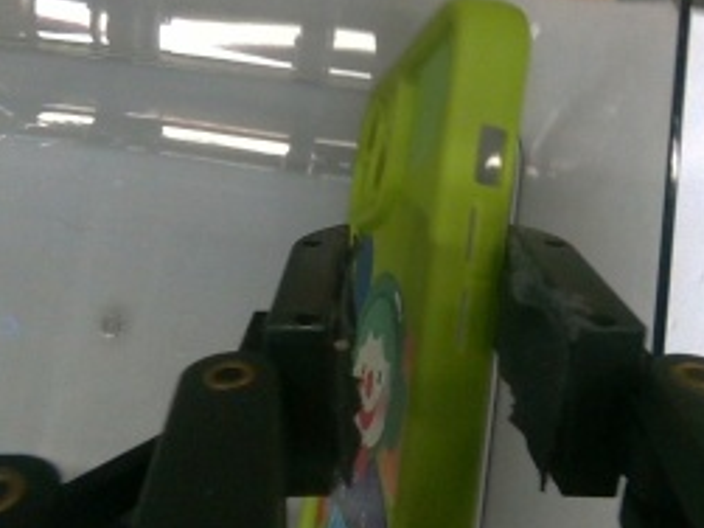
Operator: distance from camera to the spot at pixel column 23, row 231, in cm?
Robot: about 18.6 cm
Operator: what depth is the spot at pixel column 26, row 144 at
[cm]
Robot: about 18.9 cm
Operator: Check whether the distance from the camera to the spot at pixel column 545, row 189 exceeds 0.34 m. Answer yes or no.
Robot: no
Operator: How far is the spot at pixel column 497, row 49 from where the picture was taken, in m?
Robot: about 0.094 m
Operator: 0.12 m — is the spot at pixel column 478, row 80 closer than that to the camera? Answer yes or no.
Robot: yes
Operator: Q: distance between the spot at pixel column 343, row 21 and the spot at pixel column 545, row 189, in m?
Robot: about 0.081 m
